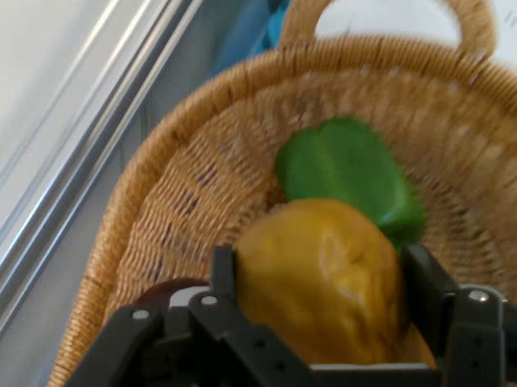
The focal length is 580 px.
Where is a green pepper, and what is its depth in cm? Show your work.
Position in the image: (349, 174)
Edges: (286, 143), (420, 202)
Size in pixels = sqrt((420 - 286)^2 + (202 - 143)^2) = 146 px
Actual size ≈ 7.9 cm
Distance = focal length * actual size / size in pixels = 580 * 7.9 / 146 = 31.4 cm
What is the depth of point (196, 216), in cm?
37.8
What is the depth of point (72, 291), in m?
0.532
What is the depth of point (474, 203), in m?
0.345
